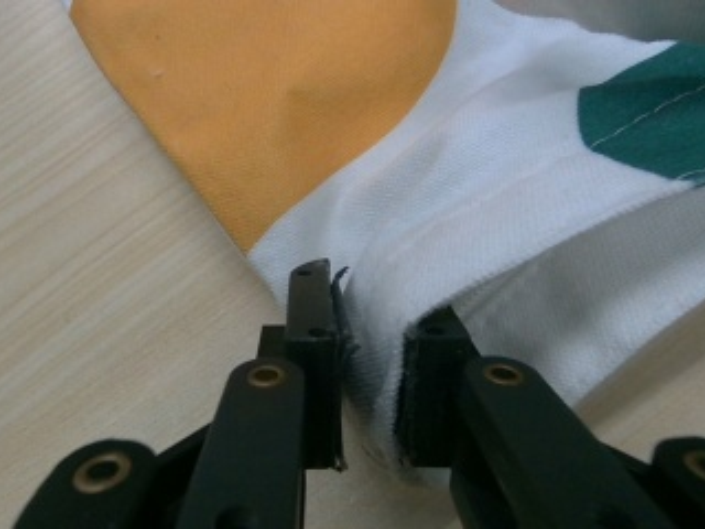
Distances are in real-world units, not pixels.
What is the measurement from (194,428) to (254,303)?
37mm

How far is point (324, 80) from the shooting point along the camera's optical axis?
0.531 feet

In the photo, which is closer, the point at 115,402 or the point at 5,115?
the point at 115,402

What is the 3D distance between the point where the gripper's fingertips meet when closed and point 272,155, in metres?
0.07

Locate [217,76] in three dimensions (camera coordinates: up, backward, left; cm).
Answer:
(7.1, -17.6, 5.1)

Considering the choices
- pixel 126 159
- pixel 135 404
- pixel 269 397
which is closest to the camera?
pixel 269 397

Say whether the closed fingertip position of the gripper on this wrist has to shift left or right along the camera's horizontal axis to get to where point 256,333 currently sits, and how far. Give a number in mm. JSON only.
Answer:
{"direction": "left", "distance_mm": 28}

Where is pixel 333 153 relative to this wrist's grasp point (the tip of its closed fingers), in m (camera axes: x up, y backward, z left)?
(0.043, -0.038, 0.007)

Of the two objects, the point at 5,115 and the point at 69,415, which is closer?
the point at 69,415

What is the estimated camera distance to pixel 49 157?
181 mm

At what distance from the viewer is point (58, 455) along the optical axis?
130 mm

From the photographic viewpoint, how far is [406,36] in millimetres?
166

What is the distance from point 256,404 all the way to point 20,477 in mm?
113

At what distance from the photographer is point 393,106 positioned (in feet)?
0.52

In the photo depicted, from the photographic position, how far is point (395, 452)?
0.272 ft

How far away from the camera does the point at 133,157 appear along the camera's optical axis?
0.17m

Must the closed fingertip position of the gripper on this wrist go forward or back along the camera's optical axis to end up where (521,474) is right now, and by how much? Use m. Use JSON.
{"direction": "back", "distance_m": 0.060}

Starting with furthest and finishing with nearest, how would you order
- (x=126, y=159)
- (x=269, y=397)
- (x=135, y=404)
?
(x=126, y=159) > (x=135, y=404) > (x=269, y=397)

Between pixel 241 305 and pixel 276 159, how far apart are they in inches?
1.91

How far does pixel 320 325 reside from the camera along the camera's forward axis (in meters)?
0.08

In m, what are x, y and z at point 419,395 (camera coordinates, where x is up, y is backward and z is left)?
(-0.021, -0.079, -0.011)

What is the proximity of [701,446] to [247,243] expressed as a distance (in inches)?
4.24

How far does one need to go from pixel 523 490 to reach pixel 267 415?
0.03 metres

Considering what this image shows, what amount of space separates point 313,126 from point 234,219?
0.04 metres

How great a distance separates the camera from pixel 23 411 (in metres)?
0.14

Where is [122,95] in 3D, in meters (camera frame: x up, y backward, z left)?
(0.067, -0.182, 0.091)

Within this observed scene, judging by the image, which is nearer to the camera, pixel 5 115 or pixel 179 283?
pixel 179 283
